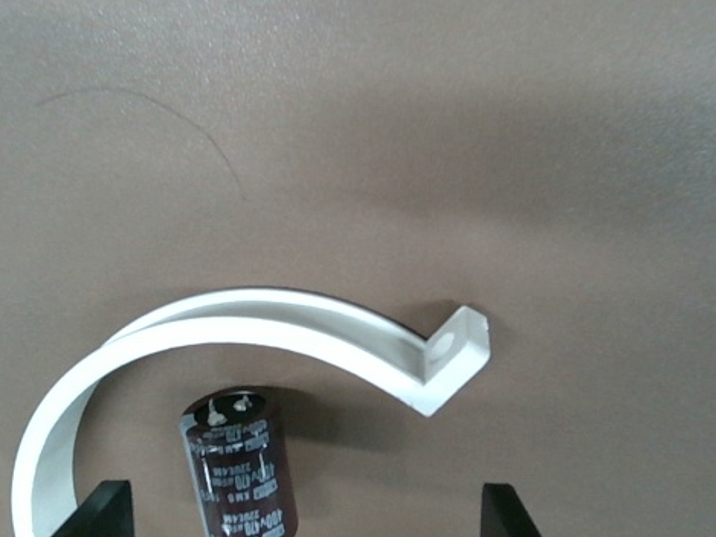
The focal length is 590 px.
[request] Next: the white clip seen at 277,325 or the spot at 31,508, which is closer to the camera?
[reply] The white clip seen at 277,325.
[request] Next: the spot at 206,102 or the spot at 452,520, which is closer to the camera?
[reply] The spot at 206,102.
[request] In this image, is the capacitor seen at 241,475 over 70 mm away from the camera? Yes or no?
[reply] Yes.
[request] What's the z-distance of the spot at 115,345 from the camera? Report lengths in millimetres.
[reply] 161 mm.
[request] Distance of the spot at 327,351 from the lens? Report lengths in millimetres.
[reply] 157 mm.
